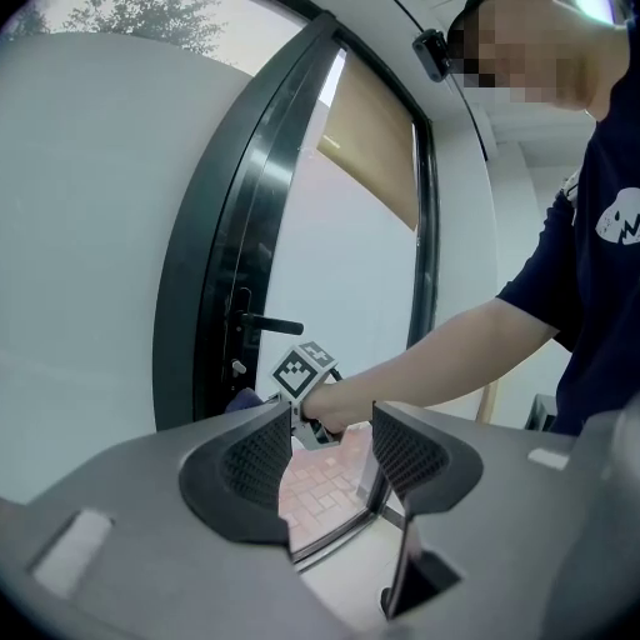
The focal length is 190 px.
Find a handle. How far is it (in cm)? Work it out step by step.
Position in the image: (266, 326)
Edge pixels: (238, 320), (303, 328)
Size in pixels = √((303 - 238)² + (328 - 320)²) = 65 px
Physical size ≈ 11.8 cm
Distance = focal length × physical size / size in pixels = 190 × 11.8 / 65 = 34.5 cm
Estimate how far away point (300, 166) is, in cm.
38.3
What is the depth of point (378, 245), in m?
0.60
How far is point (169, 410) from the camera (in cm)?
22.8
